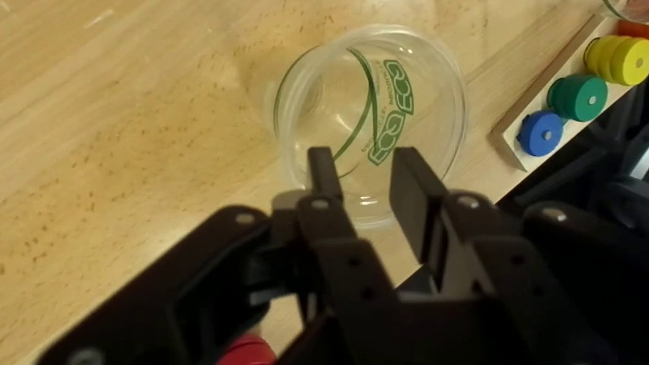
depth reading for the surface at (455, 364): 3 inches
the surface at (265, 340) depth from viewpoint: 15 inches
the surface at (18, 141) or the surface at (507, 51) farther away: the surface at (507, 51)
depth reading for the surface at (473, 219): 5 inches
depth reading for the surface at (500, 141): 16 inches
